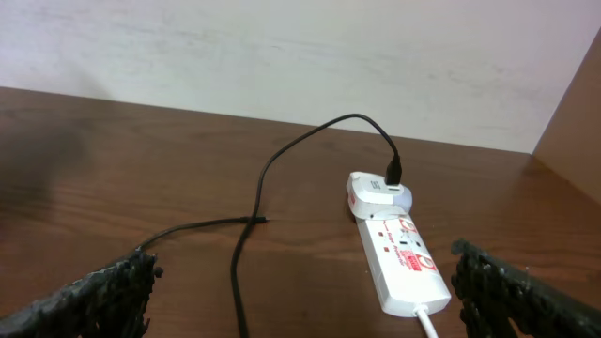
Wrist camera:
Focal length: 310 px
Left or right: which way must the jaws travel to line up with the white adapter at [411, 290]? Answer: right
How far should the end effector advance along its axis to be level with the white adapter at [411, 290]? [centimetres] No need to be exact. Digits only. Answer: 13
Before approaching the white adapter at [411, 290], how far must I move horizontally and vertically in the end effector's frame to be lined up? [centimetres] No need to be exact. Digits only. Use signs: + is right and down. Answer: 10, 14
